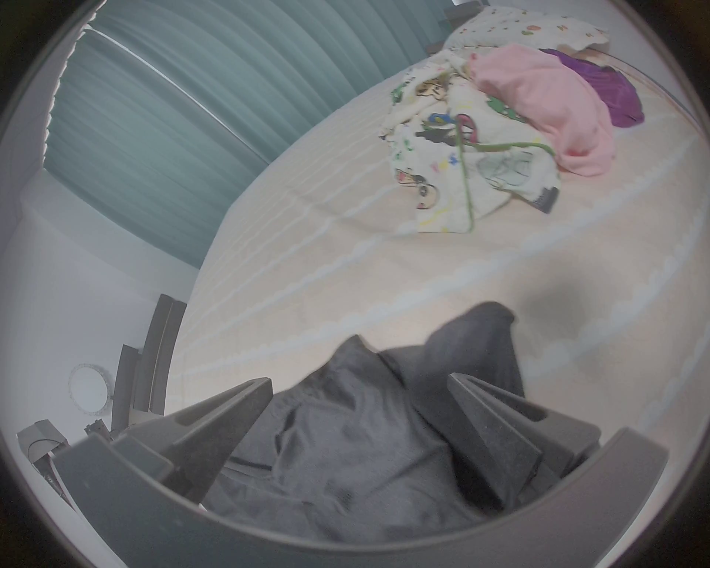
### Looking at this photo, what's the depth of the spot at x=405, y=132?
roughly 17.2 cm

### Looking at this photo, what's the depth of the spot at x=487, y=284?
roughly 12.3 cm

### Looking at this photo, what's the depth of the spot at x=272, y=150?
roughly 115.6 cm

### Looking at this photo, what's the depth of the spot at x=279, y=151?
roughly 117.5 cm

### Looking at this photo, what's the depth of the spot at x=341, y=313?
roughly 19.0 cm

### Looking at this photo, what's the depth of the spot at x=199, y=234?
roughly 164.3 cm

